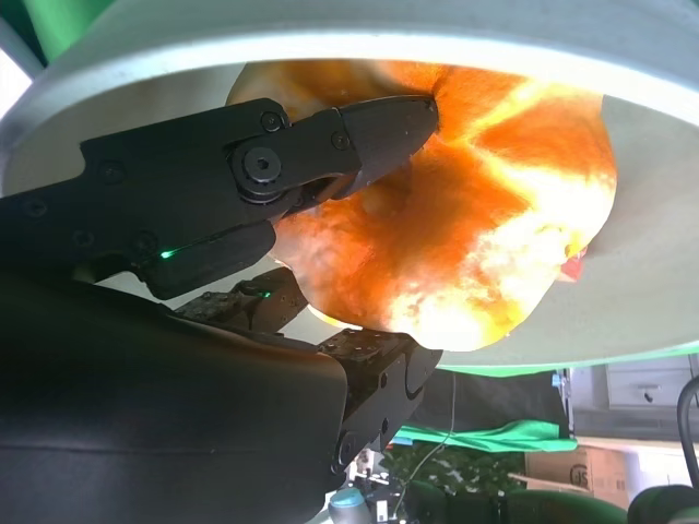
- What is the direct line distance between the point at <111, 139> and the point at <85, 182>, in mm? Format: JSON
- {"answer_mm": 8}
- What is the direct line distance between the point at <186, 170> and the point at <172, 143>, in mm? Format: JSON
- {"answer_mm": 5}
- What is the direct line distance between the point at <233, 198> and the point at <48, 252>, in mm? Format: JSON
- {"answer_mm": 28}
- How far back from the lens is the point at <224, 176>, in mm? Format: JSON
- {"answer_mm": 74}
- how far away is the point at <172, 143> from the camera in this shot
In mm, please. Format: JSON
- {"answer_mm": 70}
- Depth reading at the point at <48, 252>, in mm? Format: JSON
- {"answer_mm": 60}
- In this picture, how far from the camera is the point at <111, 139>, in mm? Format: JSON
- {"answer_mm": 66}
